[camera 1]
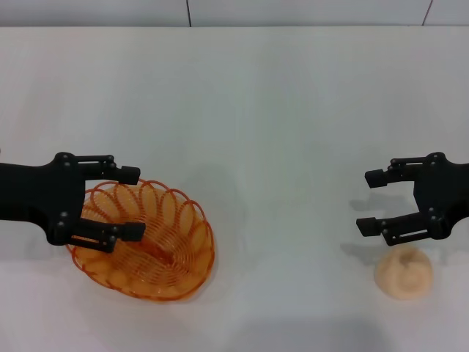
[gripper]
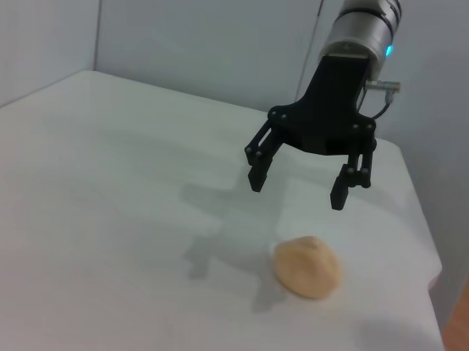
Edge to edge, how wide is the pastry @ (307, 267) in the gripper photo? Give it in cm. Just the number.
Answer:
5.9
